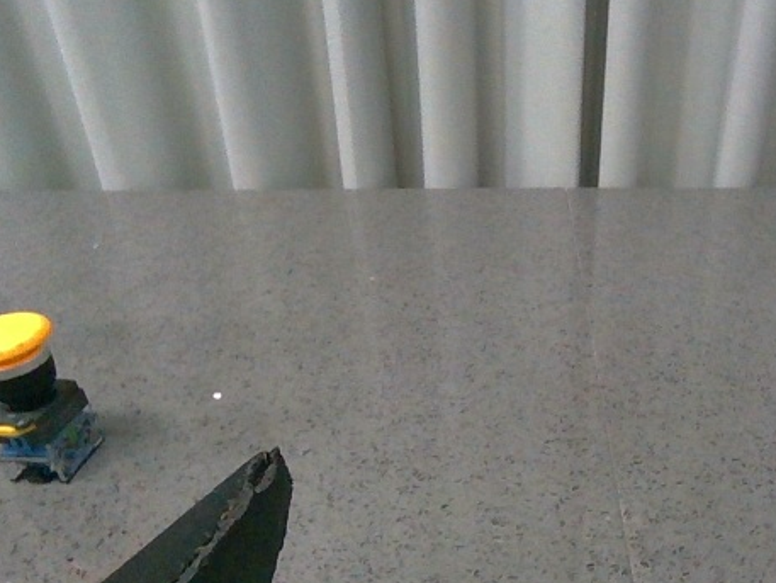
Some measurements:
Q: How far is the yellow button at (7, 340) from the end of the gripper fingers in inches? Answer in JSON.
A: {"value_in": 11.3}
